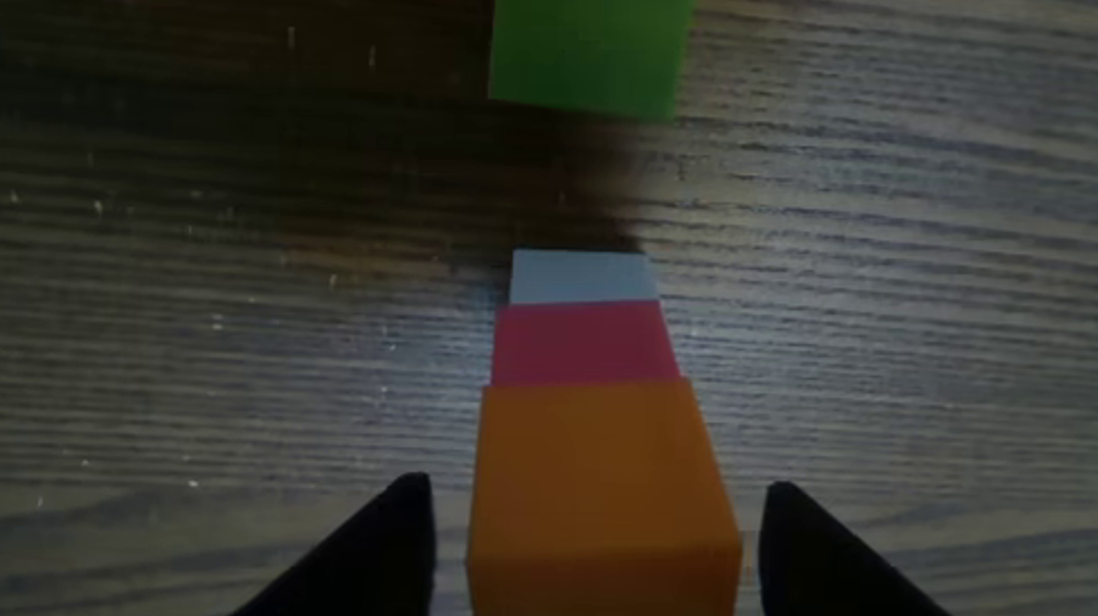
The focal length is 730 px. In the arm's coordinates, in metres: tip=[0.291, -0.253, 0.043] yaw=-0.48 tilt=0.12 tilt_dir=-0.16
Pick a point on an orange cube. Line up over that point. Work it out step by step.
Orange cube: at (604, 520)
Going straight down, the gripper lands at: (566, 321)
Error right in the picture: about 0.000 m
Error up in the picture: about 0.018 m (measured parallel to the ground, though from here the point appears below the landing spot)
Picture right, in the arm's axes = (cos(yaw), sin(yaw)) = (cos(-0.48), sin(-0.48)) = (0.887, -0.462)
Picture up, in the arm's axes = (-sin(yaw), cos(yaw)) = (0.462, 0.887)
Move = error right * picture right + error up * picture up = 0.000 * (0.887, -0.462) + 0.018 * (0.462, 0.887) = (0.008, 0.016) m
Goal = tip + move = (0.291, -0.253) + (0.008, 0.016) = (0.299, -0.237) m
Length of the move = sqrt(0.008^2 + 0.016^2) = 0.018 m
Lined up already (within 0.02 m)? 0.018 < 0.02, so yes
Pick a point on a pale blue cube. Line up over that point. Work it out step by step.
Pale blue cube: at (583, 279)
Going straight down, the gripper lands at: (566, 321)
Error right in the picture: about 0.002 m
Error up in the picture: about 0.015 m
Picture right, in the arm's axes = (cos(yaw), sin(yaw)) = (cos(-0.48), sin(-0.48)) = (0.887, -0.462)
Picture up, in the arm's axes = (-sin(yaw), cos(yaw)) = (0.462, 0.887)
Move = error right * picture right + error up * picture up = 0.002 * (0.887, -0.462) + 0.015 * (0.462, 0.887) = (0.009, 0.012) m
Goal = tip + move = (0.291, -0.253) + (0.009, 0.012) = (0.300, -0.241) m
Length of the move = sqrt(0.009^2 + 0.012^2) = 0.015 m
Lined up already (within 0.02 m)? 0.015 < 0.02, so yes
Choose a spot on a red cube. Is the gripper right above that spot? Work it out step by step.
Red cube: at (583, 342)
Going straight down, the gripper lands at: (566, 321)
Error right in the picture: about 0.000 m
Error up in the picture: about 0.018 m (measured parallel to the ground, though from here the point appears below the landing spot)
Picture right, in the arm's axes = (cos(yaw), sin(yaw)) = (cos(-0.48), sin(-0.48)) = (0.887, -0.462)
Picture up, in the arm's axes = (-sin(yaw), cos(yaw)) = (0.462, 0.887)
Move = error right * picture right + error up * picture up = 0.000 * (0.887, -0.462) + 0.018 * (0.462, 0.887) = (0.008, 0.016) m
Goal = tip + move = (0.291, -0.253) + (0.008, 0.016) = (0.299, -0.237) m
Length of the move = sqrt(0.008^2 + 0.016^2) = 0.018 m
Lined up (within 0.02 m)? 0.018 < 0.02, so yes
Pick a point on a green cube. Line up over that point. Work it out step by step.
Green cube: at (597, 7)
Going straight down, the gripper lands at: (566, 321)
Error right in the picture: about 0.001 m
Error up in the picture: about 0.063 m
Picture right, in the arm's axes = (cos(yaw), sin(yaw)) = (cos(-0.48), sin(-0.48)) = (0.887, -0.462)
Picture up, in the arm's axes = (-sin(yaw), cos(yaw)) = (0.462, 0.887)
Move = error right * picture right + error up * picture up = 0.001 * (0.887, -0.462) + 0.063 * (0.462, 0.887) = (0.030, 0.055) m
Goal = tip + move = (0.291, -0.253) + (0.030, 0.055) = (0.321, -0.198) m
Length of the move = sqrt(0.030^2 + 0.055^2) = 0.063 m
Lined up already (within 0.02 m)? 0.063 >= 0.02, so no
